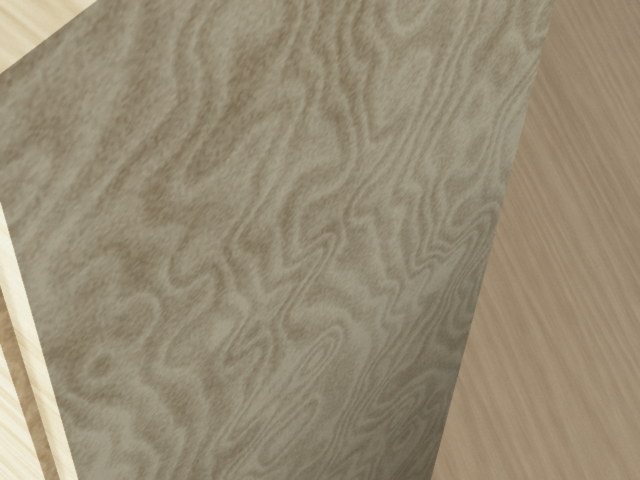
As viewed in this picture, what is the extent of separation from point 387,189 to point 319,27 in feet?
0.298

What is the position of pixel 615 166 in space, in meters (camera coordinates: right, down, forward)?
(0.203, -0.051, 0.992)

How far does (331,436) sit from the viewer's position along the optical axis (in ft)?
1.483

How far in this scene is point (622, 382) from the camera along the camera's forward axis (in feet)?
2.967

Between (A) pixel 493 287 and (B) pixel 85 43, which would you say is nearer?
(B) pixel 85 43

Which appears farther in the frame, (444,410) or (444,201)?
(444,410)

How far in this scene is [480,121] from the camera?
1.234 feet

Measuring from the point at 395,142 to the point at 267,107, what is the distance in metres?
0.072

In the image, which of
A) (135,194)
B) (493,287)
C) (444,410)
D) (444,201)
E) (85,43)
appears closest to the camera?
(85,43)

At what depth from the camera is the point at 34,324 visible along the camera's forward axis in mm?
248

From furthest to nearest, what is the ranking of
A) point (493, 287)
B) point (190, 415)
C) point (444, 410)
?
point (493, 287) > point (444, 410) > point (190, 415)

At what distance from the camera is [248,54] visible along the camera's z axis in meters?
0.250

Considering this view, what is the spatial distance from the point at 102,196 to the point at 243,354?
0.109 m

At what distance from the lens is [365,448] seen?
49.8 centimetres

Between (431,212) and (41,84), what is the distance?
0.199 metres

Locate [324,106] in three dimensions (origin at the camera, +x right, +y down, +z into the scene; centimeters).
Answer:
(0.1, -2.7, 29.0)

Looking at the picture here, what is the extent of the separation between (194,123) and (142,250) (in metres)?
0.029

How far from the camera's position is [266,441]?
400 mm

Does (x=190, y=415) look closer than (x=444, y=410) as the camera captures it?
Yes

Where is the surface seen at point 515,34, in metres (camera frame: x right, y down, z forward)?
(0.048, -0.051, 0.356)

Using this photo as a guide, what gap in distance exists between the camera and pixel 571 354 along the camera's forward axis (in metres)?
0.913

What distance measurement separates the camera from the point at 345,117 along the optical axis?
302 millimetres

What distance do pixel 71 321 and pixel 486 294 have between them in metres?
0.693
